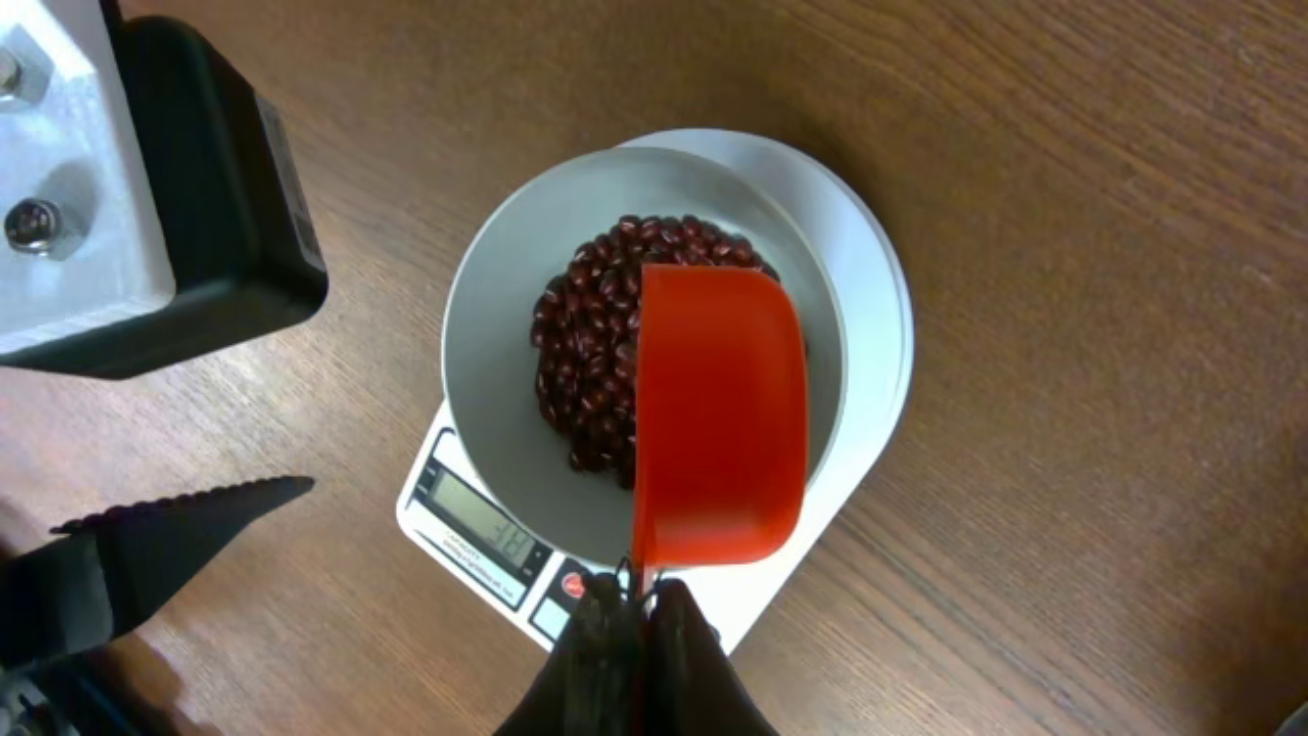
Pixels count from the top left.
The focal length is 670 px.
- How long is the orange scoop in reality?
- 4.8 cm
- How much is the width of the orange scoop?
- 2.6 cm
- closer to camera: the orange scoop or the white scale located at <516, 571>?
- The orange scoop
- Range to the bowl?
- 21.3 cm
